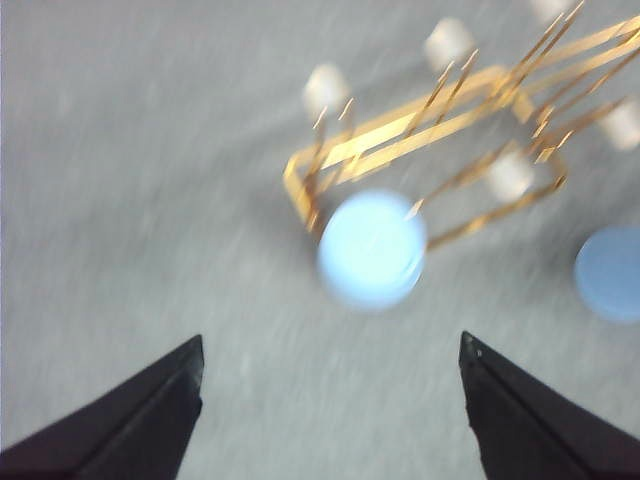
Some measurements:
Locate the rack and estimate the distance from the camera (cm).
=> (440, 131), 43.1 centimetres
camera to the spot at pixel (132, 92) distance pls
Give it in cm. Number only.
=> 42.9
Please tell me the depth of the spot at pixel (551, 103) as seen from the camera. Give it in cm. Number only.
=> 43.8
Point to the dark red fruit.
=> Dark red fruit not found
